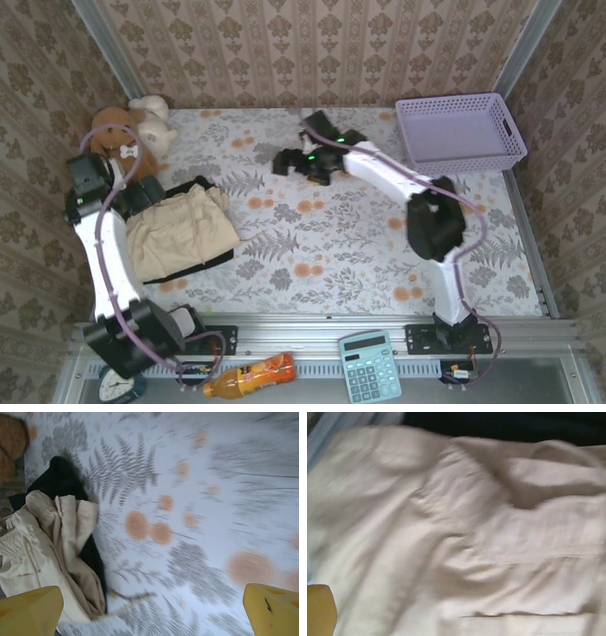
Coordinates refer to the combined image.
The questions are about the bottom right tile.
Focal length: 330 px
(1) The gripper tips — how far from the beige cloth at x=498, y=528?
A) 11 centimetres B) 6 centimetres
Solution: A)
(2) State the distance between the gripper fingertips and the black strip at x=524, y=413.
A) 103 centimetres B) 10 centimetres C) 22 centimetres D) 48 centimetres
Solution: C)
